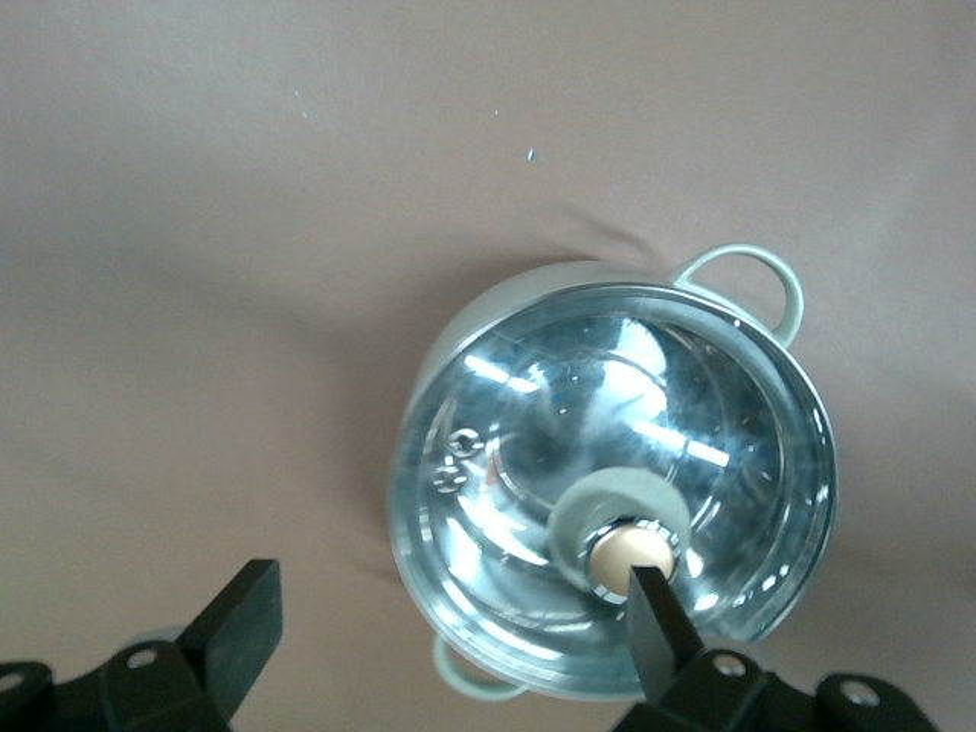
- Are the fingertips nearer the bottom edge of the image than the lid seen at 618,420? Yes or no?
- Yes
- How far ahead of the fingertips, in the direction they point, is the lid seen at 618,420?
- 22.8 centimetres
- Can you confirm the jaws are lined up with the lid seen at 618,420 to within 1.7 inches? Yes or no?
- No
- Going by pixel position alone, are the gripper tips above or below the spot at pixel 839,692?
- Above
